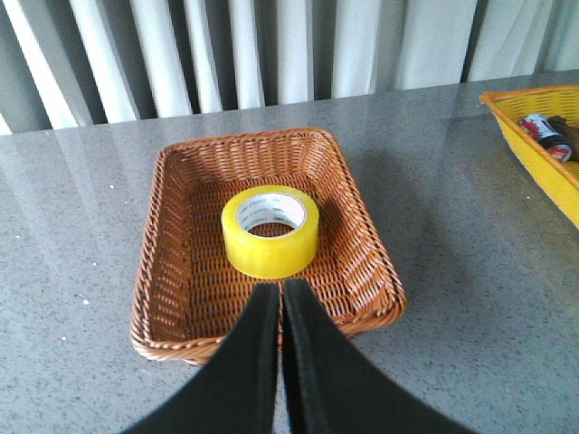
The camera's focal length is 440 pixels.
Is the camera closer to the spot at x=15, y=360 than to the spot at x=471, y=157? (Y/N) Y
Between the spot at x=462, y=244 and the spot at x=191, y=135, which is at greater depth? The spot at x=191, y=135
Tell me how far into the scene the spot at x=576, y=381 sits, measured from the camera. 40.2 cm
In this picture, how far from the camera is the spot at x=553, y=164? 53.7 cm
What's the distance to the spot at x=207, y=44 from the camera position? 74.9 cm
